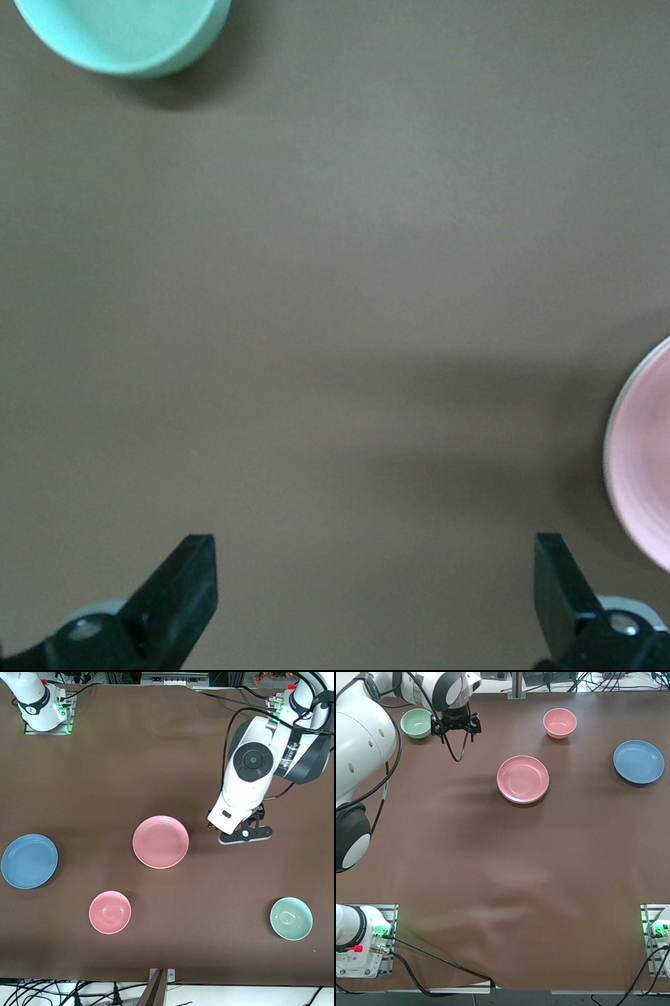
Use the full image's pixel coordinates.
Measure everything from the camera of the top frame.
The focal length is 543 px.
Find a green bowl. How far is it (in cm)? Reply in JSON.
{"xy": [129, 30], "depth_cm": 35.6}
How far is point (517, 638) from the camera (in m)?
0.407
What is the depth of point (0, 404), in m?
0.421
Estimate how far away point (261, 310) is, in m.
0.390
